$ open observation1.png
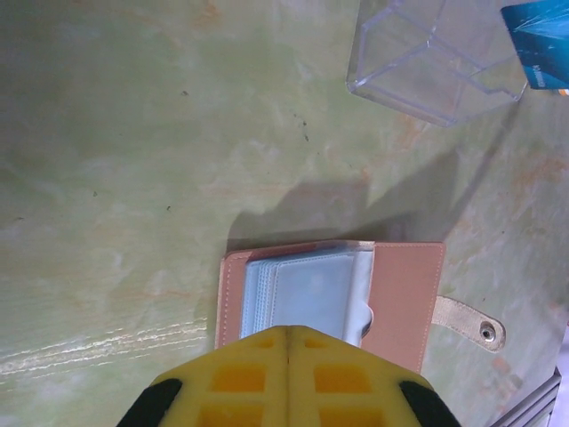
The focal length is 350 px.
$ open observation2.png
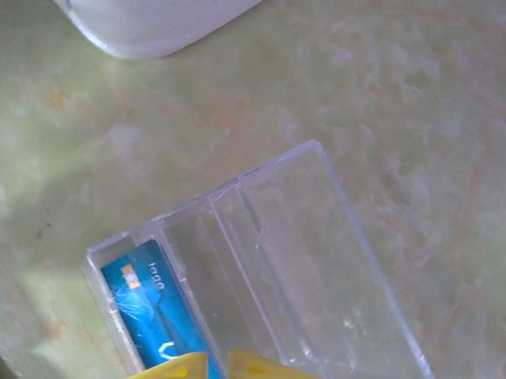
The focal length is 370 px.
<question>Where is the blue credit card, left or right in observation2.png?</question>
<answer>Left</answer>
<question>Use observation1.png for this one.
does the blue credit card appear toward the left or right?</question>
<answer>Right</answer>
